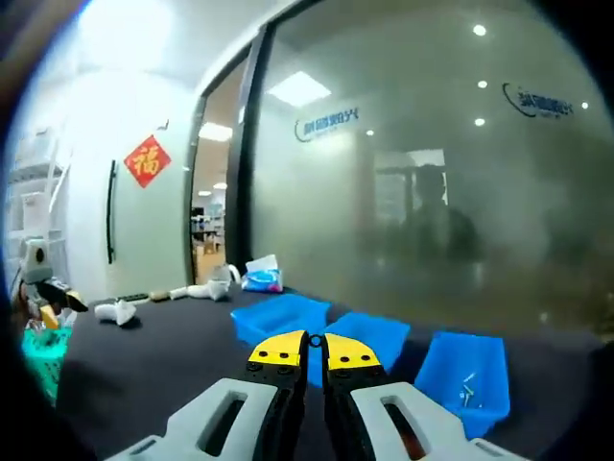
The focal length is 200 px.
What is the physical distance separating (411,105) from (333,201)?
1.105 ft

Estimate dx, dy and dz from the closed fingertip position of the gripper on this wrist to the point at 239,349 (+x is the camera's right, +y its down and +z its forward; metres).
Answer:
(-0.149, 0.144, 0.174)

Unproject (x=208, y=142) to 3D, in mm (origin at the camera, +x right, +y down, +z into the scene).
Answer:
(-833, -723, 1281)

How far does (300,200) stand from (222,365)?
50.4 centimetres

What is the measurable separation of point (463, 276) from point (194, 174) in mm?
1846

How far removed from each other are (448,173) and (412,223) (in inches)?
5.58

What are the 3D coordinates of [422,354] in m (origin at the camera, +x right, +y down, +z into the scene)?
(0.182, 0.204, 0.273)

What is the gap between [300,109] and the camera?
612 millimetres

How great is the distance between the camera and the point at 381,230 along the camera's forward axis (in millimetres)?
468

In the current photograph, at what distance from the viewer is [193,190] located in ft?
4.72

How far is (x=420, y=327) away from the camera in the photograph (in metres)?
0.37

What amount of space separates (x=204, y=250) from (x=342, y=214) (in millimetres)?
1421

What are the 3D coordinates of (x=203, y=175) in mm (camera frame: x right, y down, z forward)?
(-870, -472, 1340)

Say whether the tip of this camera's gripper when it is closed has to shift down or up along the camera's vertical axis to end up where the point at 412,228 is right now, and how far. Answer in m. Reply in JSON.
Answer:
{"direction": "up", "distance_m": 0.074}

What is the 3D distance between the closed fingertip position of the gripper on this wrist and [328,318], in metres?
0.35

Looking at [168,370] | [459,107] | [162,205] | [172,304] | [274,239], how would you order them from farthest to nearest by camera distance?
1. [162,205]
2. [274,239]
3. [172,304]
4. [459,107]
5. [168,370]

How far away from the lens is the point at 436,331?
340 mm

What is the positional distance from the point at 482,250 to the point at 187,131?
2005 mm

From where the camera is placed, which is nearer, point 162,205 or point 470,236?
point 470,236

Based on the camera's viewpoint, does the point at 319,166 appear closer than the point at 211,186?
Yes

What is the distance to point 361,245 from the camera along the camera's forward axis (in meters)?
0.51

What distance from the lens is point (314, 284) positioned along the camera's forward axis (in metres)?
0.61

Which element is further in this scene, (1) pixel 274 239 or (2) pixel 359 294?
(1) pixel 274 239

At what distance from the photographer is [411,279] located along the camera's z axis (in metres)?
0.42

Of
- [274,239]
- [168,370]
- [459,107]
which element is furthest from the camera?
[274,239]

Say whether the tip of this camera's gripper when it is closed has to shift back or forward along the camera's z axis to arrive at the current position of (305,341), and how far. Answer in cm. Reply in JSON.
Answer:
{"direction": "back", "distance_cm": 2.9}

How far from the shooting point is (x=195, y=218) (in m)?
1.45
